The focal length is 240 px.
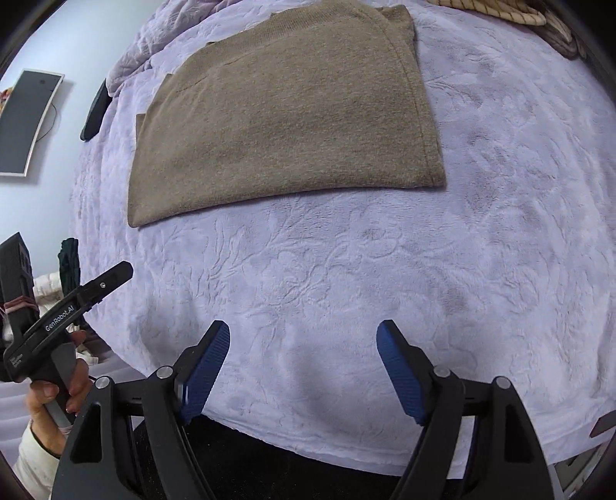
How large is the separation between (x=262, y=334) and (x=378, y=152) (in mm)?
181

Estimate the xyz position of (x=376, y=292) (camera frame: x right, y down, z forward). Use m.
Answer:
(0.054, 0.022, 0.167)

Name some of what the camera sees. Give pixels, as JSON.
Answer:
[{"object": "dark panel", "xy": [27, 123]}]

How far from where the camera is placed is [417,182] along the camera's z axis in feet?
0.492

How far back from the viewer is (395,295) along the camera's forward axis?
0.528 feet

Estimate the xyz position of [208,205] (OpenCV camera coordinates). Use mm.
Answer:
(-99, -59, 230)

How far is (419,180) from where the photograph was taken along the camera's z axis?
14.9cm

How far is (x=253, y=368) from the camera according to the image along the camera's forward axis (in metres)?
0.204

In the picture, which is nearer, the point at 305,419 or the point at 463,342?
the point at 463,342

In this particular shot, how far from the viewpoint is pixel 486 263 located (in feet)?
0.431

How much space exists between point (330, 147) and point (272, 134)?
6.1cm

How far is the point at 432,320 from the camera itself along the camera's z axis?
148 millimetres

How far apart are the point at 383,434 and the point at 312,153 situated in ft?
0.813

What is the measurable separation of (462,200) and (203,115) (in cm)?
29.0

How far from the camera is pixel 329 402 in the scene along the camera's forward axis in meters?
0.174

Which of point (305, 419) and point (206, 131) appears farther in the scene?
point (206, 131)

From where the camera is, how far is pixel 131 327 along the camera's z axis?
313 millimetres

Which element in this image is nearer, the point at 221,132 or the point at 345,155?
the point at 345,155
